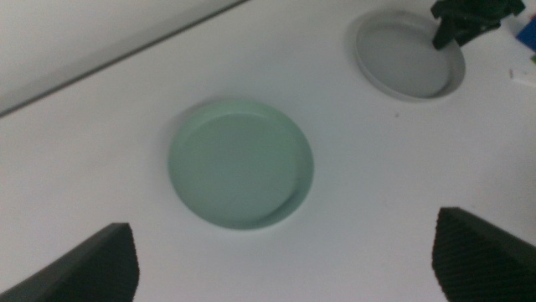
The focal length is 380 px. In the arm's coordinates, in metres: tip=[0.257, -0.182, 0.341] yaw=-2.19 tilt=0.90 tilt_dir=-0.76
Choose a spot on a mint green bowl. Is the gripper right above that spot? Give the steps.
Mint green bowl: at (239, 164)
Going straight down, the gripper lands: below the image
Offset right in the image ≈ 0.010 m
Offset up in the image ≈ 0.198 m
Image right, in the arm's axes = (cos(yaw), sin(yaw)) = (cos(-2.19), sin(-2.19)) = (-0.580, -0.814)
Image up, in the arm's axes = (-sin(yaw), cos(yaw)) = (0.814, -0.580)
Move = offset right * image right + offset up * image up = 0.010 * (-0.580, -0.814) + 0.198 * (0.814, -0.580) = (0.155, -0.123) m
Target = tip + move = (0.257, -0.182) + (0.155, -0.123) = (0.412, -0.305) m
Distance to move = sqrt(0.155^2 + (-0.123)^2) = 0.198 m
Lined up (within 0.02 m)? 0.198 >= 0.02, so no
